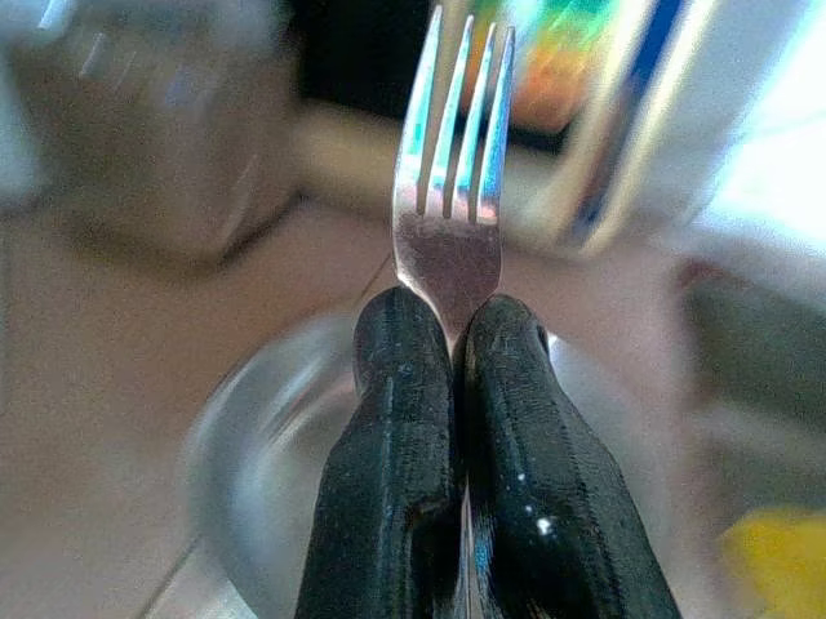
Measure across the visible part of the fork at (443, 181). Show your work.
True span ≈ 2.3 cm
Endpoints: (393, 178), (501, 185)
Span in the image = √((501 - 393)² + (185 - 178)²) = 108 px
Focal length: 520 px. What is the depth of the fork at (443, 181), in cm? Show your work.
Depth = focal length · true span / span in the image = 520 · 2.3 / 108 = 11.1 cm
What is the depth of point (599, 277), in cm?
34.8
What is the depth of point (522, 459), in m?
0.061
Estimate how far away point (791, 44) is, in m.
0.374
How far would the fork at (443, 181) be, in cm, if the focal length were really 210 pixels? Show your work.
Depth = focal length · true span / span in the image = 210 · 2.3 / 108 = 4.5 cm
